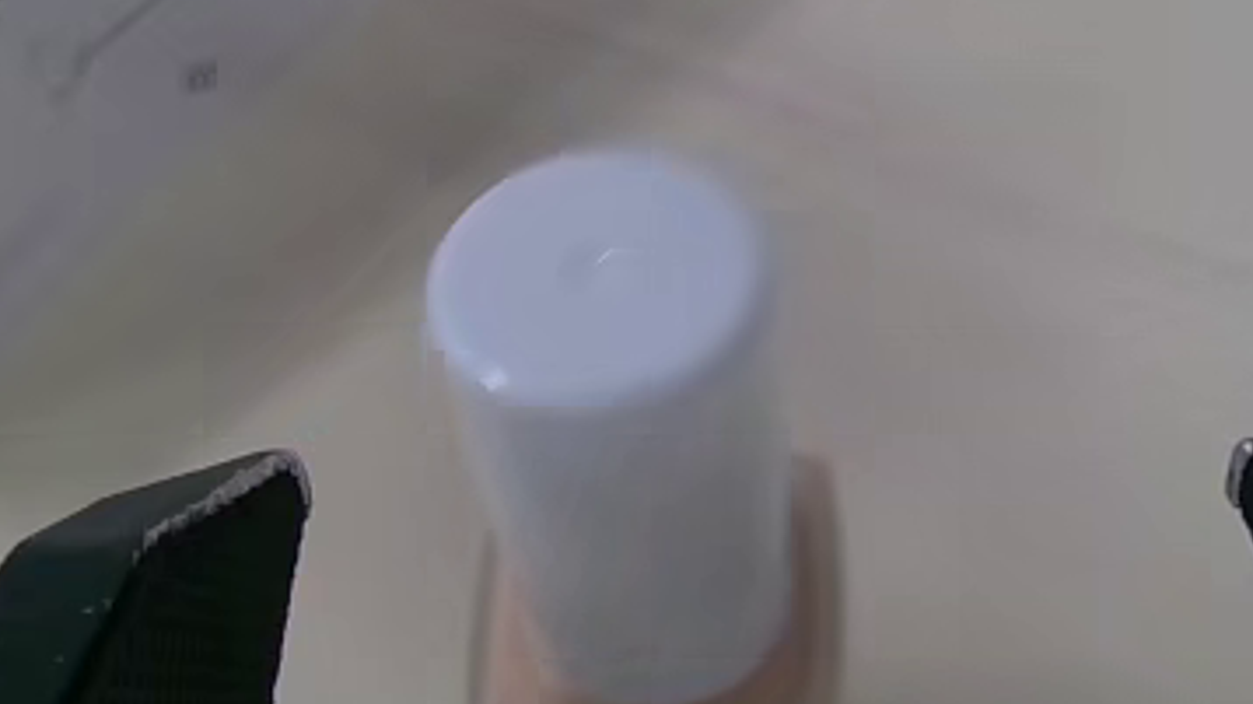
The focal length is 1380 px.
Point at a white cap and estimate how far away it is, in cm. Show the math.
Pixel: (600, 299)
Edge pixels: (467, 444), (777, 417)
Apparent size = sqrt((777 - 467)^2 + (444 - 417)^2) = 311 px
Real size ≈ 2.2 cm
Depth = focal length * real size / apparent size = 1380 * 2.2 / 311 = 9.8 cm
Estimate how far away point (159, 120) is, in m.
0.24
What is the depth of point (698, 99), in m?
0.25
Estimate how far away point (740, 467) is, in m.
0.10
